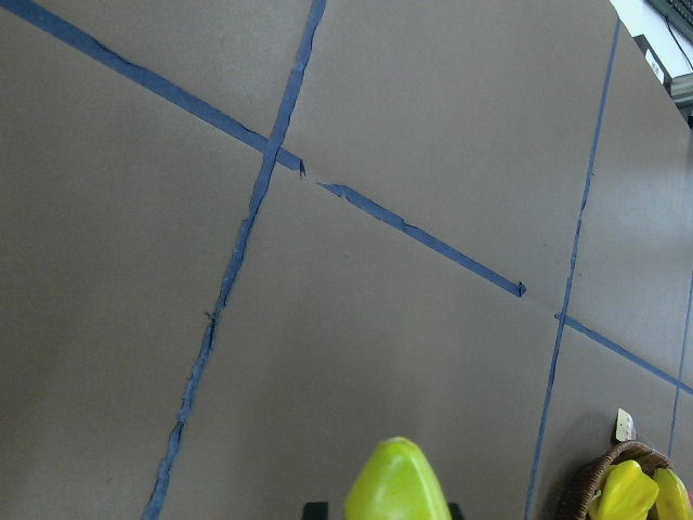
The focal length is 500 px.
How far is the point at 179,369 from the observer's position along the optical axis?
28.1 centimetres

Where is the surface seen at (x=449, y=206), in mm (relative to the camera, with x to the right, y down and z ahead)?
(87, -48, 428)

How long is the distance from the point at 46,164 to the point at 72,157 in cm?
1.2

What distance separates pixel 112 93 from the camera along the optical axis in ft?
0.842

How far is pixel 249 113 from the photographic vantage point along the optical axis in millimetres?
307

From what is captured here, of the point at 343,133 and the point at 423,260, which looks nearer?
the point at 343,133

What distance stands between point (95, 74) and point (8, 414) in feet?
0.552

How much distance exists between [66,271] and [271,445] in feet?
0.529

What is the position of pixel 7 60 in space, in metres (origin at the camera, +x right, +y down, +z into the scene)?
(-0.155, -0.092, 0.228)

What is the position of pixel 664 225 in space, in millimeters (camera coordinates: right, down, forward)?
(470, -55, 744)

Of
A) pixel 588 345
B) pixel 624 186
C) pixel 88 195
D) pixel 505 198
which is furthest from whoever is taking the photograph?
pixel 624 186

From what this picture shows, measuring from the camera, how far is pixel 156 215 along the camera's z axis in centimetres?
27.2

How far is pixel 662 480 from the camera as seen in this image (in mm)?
569

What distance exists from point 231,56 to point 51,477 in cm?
24.4

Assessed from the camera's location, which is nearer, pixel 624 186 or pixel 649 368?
pixel 624 186

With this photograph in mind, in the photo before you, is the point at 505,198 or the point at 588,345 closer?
the point at 505,198

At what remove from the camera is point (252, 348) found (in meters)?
0.311

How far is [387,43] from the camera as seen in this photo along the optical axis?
0.379m

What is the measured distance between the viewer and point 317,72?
1.111 ft

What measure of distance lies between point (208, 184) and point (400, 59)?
0.627ft

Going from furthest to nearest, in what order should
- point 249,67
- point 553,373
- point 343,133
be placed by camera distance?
point 553,373
point 343,133
point 249,67

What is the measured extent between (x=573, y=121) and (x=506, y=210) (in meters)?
0.168

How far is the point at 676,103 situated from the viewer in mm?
849
